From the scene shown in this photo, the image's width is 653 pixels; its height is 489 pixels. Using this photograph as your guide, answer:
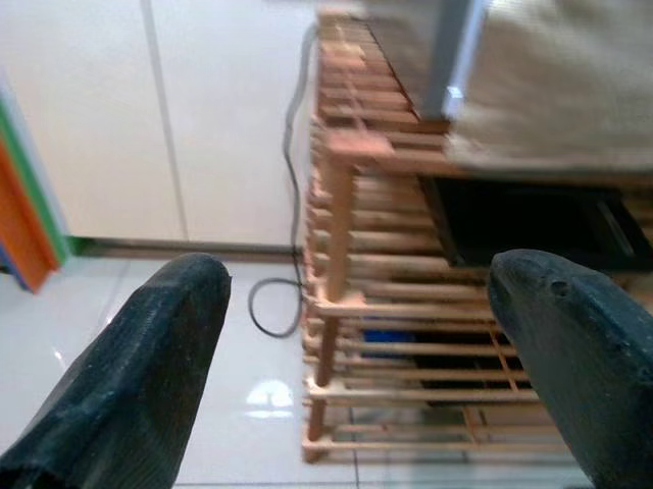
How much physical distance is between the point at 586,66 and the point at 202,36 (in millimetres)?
658

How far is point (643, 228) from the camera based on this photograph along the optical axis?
1.725ft

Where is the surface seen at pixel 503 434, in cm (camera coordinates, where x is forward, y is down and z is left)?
(82.8, 39.9, -35.7)

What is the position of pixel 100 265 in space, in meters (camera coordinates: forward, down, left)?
(1.015, 0.067, 0.563)

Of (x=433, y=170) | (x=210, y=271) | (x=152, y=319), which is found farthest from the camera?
(x=433, y=170)

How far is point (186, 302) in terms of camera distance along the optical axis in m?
0.07

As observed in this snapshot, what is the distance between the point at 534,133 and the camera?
266 millimetres

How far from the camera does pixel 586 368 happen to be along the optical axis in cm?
6.8

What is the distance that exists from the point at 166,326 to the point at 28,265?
109.1 centimetres

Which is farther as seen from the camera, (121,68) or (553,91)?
(121,68)

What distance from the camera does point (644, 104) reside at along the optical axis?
25.9 centimetres

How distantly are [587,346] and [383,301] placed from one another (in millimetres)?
415

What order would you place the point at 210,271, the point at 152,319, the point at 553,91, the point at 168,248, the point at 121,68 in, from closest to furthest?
the point at 152,319 → the point at 210,271 → the point at 553,91 → the point at 121,68 → the point at 168,248

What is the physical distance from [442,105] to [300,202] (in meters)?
0.59

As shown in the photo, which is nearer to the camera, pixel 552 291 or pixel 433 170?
pixel 552 291

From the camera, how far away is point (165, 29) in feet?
2.33

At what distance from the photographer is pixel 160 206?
0.94 m

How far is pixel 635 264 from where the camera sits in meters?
0.49

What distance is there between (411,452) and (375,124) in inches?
26.57

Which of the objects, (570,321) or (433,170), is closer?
(570,321)

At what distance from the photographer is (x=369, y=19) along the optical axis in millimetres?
636

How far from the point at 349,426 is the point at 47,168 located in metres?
0.83

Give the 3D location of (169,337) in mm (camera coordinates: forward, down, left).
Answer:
(67, 16, 26)
